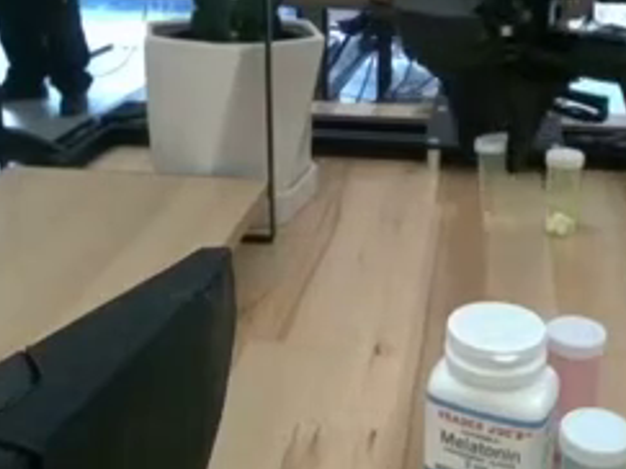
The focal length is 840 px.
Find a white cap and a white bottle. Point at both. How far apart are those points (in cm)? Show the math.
White cap: at (596, 434), depth ≈ 29.8 cm
White bottle: at (493, 382), depth ≈ 31.3 cm
Offset in the image plane ≈ 3.8 cm
Depth offset = 31.3 - 29.8 = 1.5 cm
Distance = √(offset in the image plane² + depth offset²) = √(3.8² + 1.5²) = 4.1 cm
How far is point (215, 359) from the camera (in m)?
0.094
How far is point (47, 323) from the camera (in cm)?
40.8
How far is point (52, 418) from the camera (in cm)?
6.2
